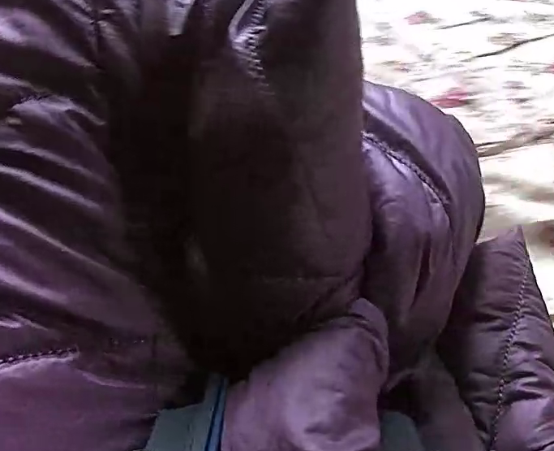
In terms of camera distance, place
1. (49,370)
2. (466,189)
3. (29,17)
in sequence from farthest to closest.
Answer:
(466,189) → (29,17) → (49,370)

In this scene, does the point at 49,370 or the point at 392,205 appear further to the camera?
the point at 392,205

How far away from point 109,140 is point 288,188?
0.039m

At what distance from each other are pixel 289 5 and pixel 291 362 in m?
0.066

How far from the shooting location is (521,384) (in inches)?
4.03

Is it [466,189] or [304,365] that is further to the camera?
[466,189]

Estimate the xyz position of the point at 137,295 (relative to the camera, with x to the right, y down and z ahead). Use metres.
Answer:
(-0.027, 0.014, 0.095)

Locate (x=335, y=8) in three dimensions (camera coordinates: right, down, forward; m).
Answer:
(0.011, -0.040, 0.086)

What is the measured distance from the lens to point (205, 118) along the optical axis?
0.091 metres

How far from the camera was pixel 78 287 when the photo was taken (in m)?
0.091

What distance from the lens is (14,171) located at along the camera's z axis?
9.5cm

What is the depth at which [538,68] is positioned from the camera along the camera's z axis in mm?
281

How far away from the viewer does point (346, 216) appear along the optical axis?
0.315 feet

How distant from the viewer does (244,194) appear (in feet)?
0.301

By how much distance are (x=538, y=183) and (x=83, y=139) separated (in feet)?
0.667

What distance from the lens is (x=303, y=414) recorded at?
0.079 m

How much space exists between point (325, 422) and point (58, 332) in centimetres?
5.2

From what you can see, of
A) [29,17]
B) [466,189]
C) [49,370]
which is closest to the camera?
[49,370]

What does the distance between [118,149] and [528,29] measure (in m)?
0.333

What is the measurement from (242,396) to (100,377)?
0.090 feet

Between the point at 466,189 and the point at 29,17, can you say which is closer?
the point at 29,17

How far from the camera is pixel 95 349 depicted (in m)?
0.090

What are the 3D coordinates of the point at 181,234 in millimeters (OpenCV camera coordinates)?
(-18, 2, 95)
